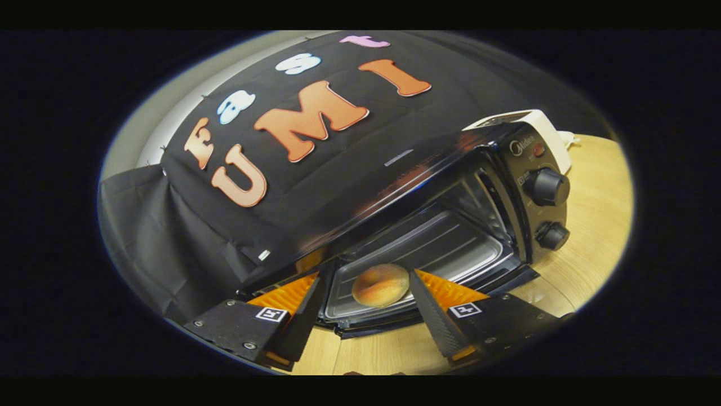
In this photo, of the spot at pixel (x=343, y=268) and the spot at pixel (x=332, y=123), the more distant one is the spot at pixel (x=332, y=123).
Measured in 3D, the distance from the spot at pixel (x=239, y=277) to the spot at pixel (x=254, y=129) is 0.875 m.
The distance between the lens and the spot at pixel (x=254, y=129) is 0.558 m.
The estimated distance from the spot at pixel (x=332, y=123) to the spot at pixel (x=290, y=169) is 0.246 m.
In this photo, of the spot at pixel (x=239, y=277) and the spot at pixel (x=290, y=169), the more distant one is the spot at pixel (x=239, y=277).
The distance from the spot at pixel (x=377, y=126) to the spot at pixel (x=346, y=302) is 0.590 m.
